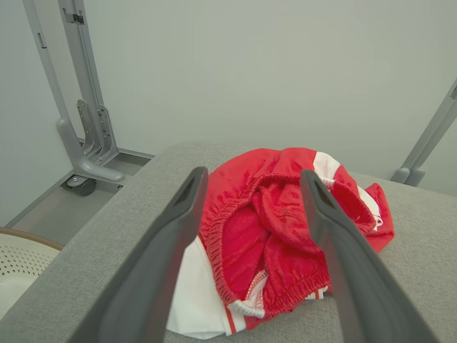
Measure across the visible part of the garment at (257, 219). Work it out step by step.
Real size ≈ 14.4 cm
Edge pixels: (231, 159), (295, 306)
Apparent size = √((295 − 231)² + (306 − 159)²) = 160 px
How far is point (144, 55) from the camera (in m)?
0.59
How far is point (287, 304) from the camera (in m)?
0.15
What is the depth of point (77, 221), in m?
0.65
